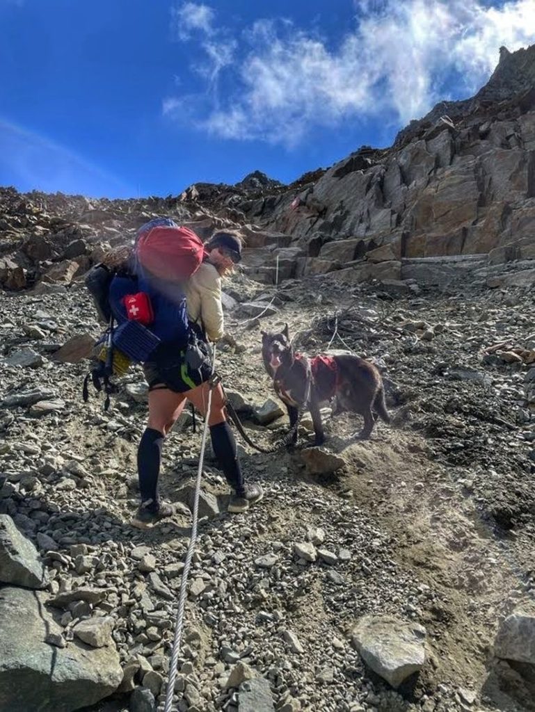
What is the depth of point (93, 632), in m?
2.455
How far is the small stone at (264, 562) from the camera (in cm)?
329.3
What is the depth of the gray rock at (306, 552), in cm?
336.9
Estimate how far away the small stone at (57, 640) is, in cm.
233.0
